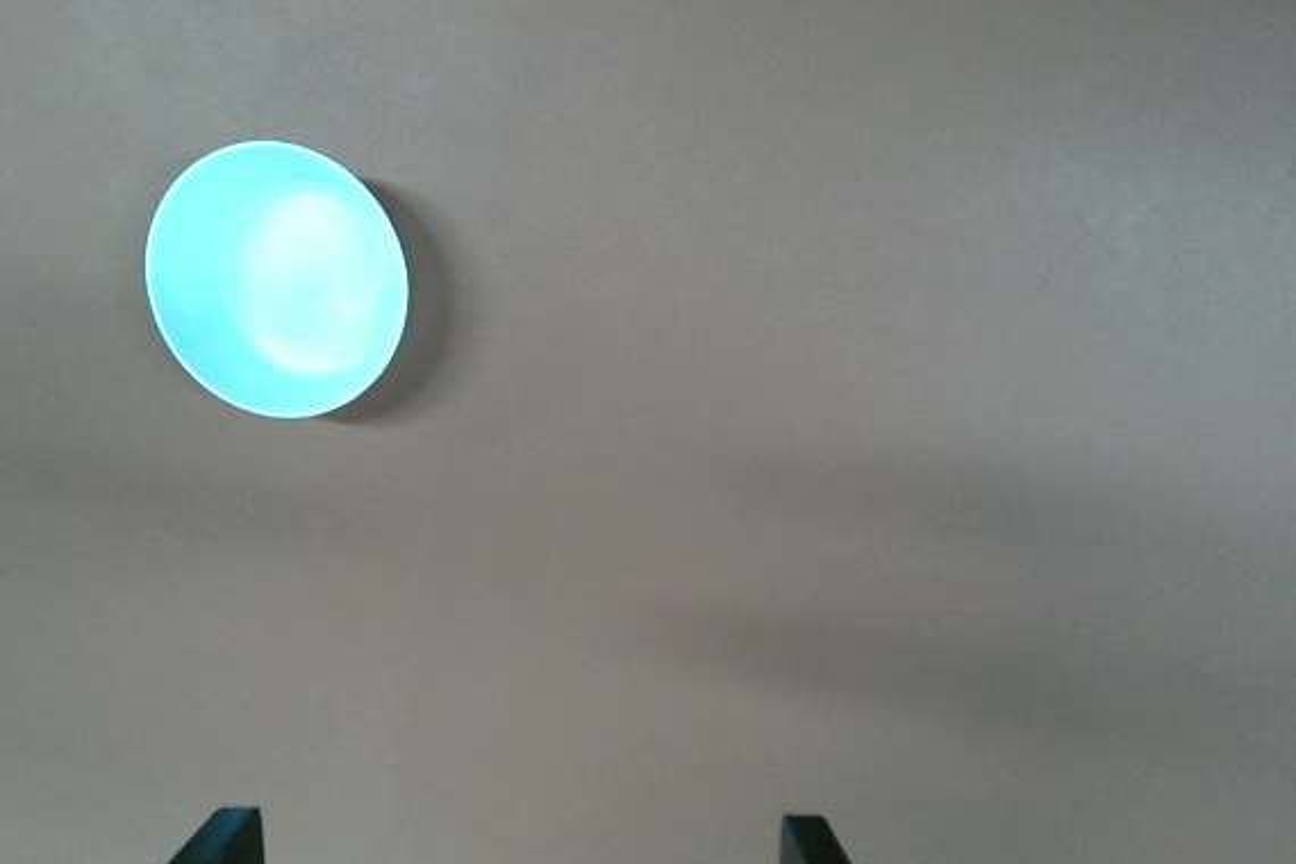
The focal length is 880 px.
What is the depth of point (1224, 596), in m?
0.449
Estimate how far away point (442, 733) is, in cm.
50.2
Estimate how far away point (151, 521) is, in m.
0.476
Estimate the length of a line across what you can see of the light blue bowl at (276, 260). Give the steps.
Actual span ~ 12.1 cm
Edge pixels: (177, 179), (376, 378)
Span in pixels = sqrt((376 - 177)**2 + (378 - 179)**2) = 281 px
